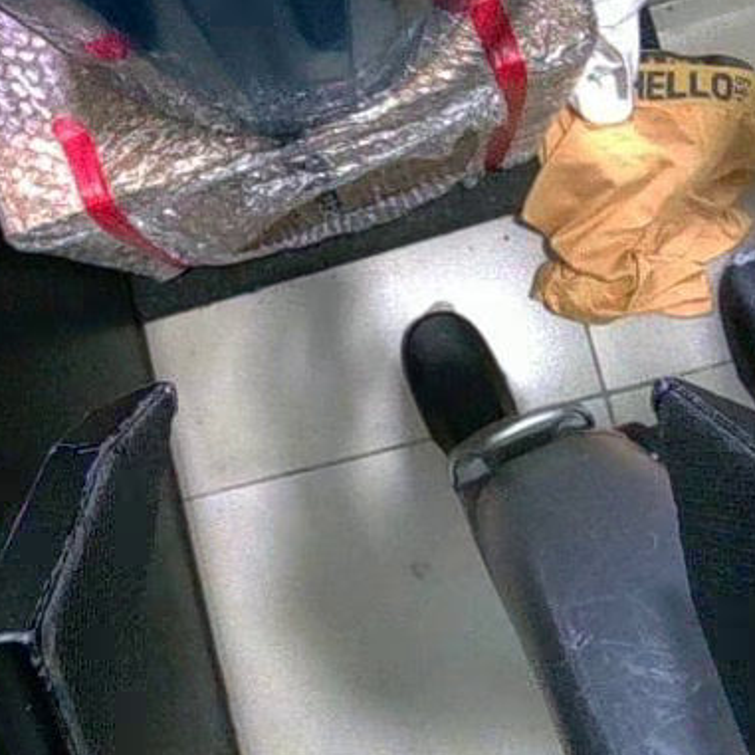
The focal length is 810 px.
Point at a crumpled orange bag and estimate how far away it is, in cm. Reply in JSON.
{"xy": [652, 183], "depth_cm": 58.2}
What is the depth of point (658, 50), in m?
0.596
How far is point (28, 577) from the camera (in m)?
0.073
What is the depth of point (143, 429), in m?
0.102
